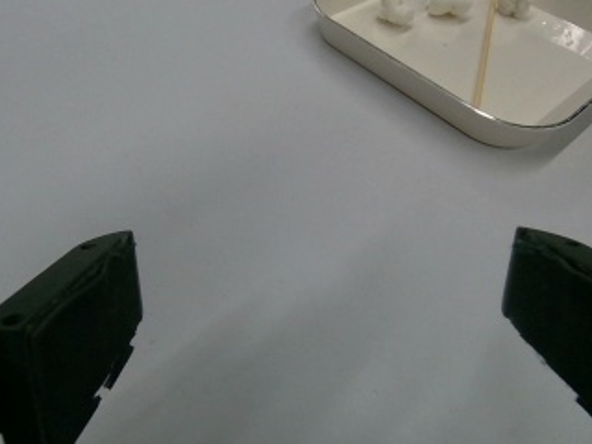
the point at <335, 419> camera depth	12.0 centimeters
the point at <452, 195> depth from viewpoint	17.2 centimeters
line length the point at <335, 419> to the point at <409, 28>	21.8 centimeters
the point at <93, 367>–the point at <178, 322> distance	6.3 centimeters
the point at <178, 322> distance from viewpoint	13.2 centimeters
